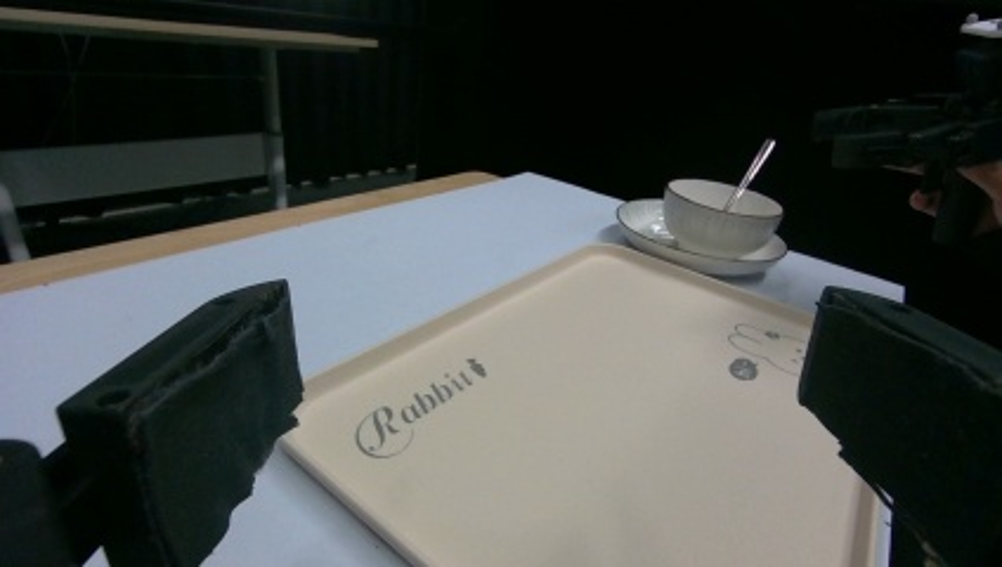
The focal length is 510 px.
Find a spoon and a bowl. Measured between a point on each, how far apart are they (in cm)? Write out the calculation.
Spoon: pixel (738, 190), depth ≈ 54.1 cm
Bowl: pixel (719, 232), depth ≈ 47.8 cm
Gap across the image ≈ 6.9 cm
Depth gap = 54.1 - 47.8 = 6.3 cm
Total distance = √(gap across the image² + depth gap²) = √(6.9² + 6.3²) = 9.3 cm
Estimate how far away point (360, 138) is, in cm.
246.9
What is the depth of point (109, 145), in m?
1.449
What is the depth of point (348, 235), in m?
0.500
